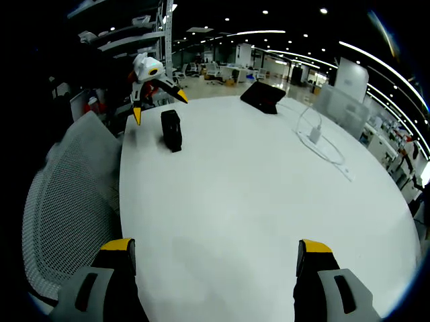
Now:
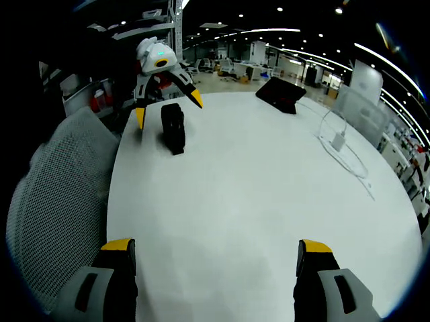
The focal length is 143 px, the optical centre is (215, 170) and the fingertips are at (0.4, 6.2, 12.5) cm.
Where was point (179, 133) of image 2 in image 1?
[177, 135]
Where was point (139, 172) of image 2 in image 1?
[142, 172]
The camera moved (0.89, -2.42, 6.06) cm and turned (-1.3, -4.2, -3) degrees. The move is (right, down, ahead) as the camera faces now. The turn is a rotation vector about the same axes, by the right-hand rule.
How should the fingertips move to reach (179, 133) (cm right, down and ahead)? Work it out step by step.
In image 1: (177, 135)
Lens distortion: too large to triangulate
Estimated depth ≈ 28.4 cm
Right of the camera ≈ -7.5 cm
Down from the camera ≈ -7.7 cm
From the fingertips = (right, down, depth) − fingertips = (-7.5, -7.7, 28.4) − (0.4, 6.2, 12.5) = (-7.9, -13.9, 15.9) cm
Between the fingers? no
